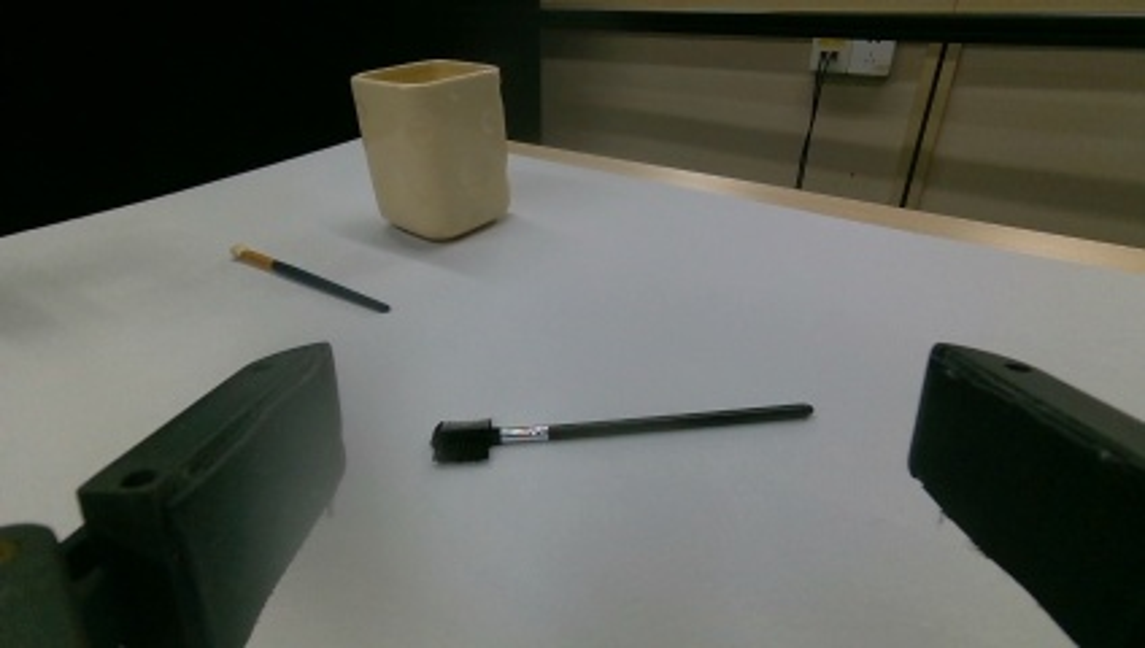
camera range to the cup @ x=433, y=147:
38.4 cm
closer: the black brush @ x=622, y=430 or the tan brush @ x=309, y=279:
the black brush
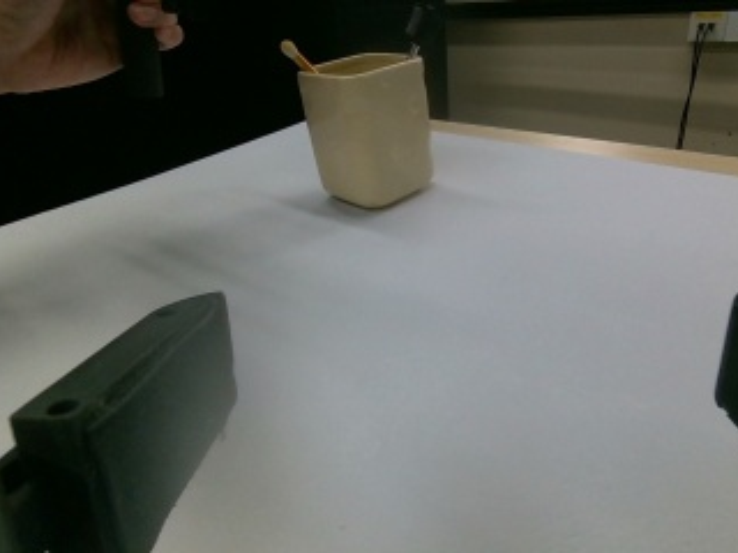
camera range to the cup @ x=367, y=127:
38.0 cm
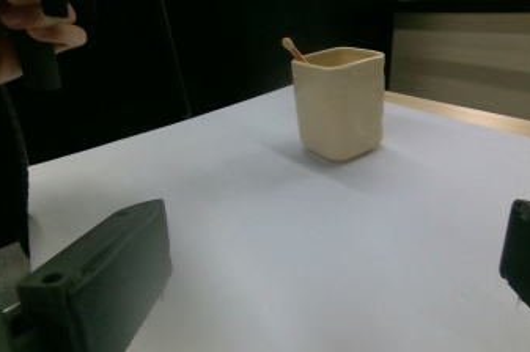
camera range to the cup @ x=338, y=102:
35.1 cm
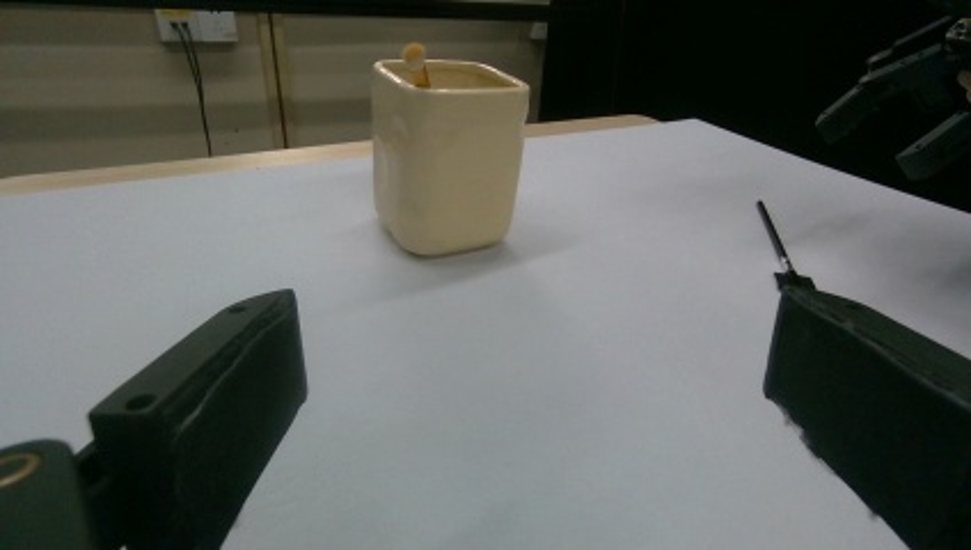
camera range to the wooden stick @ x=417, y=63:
25.5 cm
